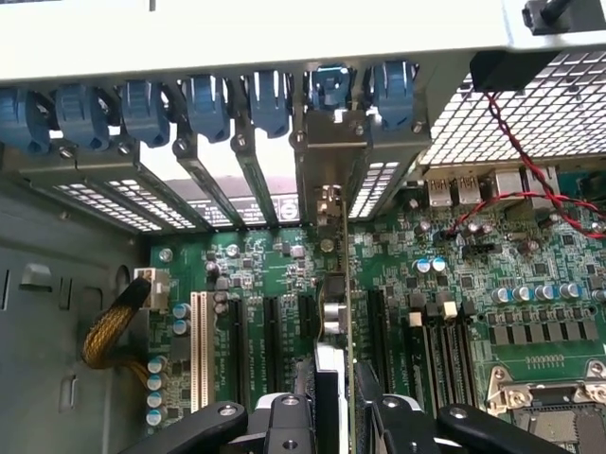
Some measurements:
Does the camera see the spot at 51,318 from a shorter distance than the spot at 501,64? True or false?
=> false
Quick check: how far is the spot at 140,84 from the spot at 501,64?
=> It comes to 105 mm.
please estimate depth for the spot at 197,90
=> About 115 mm.
